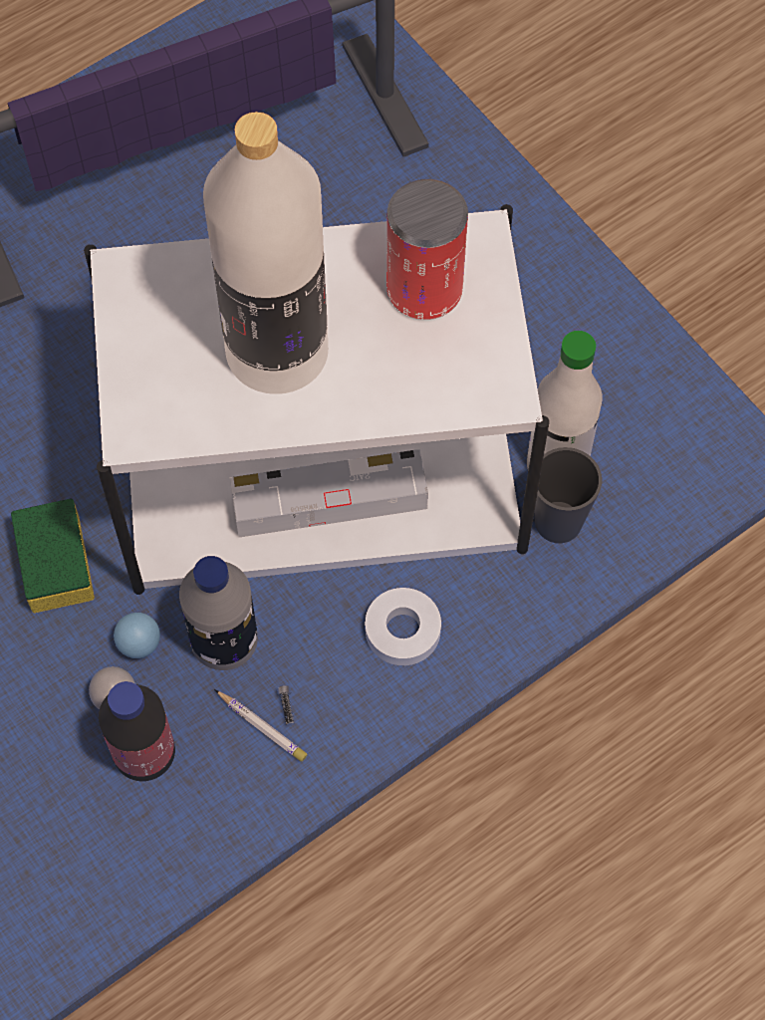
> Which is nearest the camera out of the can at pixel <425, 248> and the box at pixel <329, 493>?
the can
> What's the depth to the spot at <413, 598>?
6.0ft
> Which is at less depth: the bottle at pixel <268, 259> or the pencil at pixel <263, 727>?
the bottle
